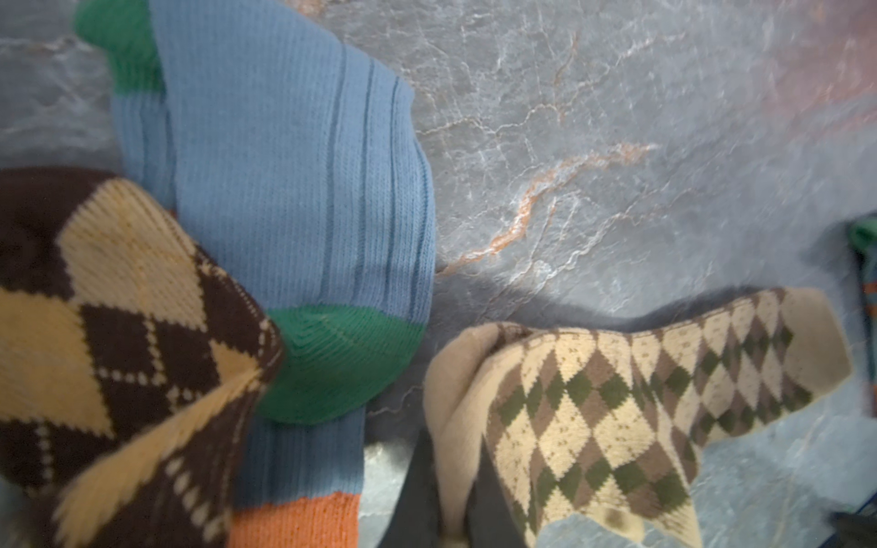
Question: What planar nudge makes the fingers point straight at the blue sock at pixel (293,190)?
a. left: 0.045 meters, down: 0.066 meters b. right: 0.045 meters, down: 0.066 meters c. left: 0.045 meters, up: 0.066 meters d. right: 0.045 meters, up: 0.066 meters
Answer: c

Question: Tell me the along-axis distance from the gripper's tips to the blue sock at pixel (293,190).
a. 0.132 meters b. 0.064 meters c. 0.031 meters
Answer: c

